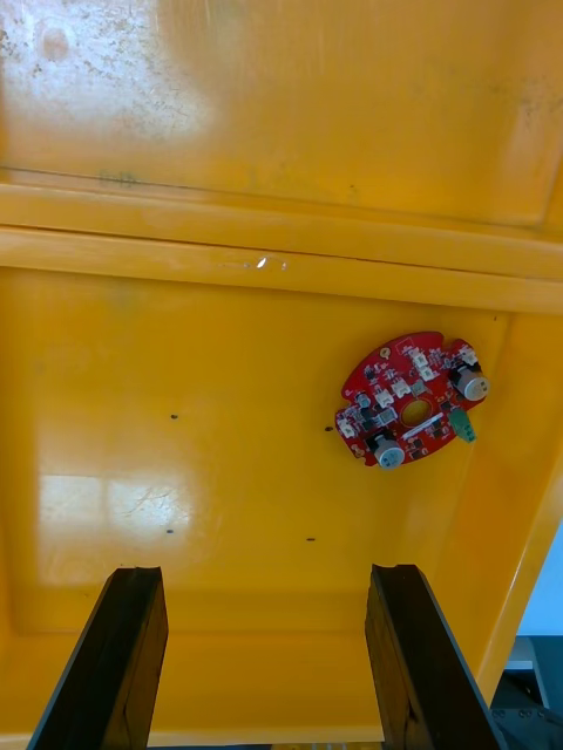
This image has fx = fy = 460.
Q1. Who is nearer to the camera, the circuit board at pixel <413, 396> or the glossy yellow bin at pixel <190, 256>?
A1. the glossy yellow bin

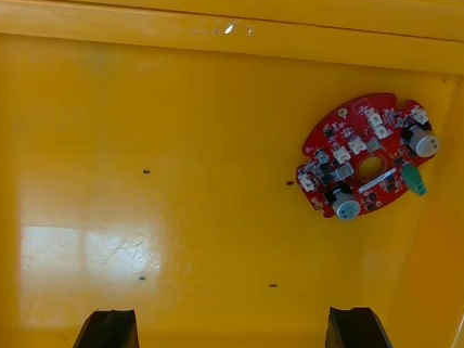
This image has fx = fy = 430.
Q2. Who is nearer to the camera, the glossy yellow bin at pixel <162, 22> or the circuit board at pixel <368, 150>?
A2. the glossy yellow bin

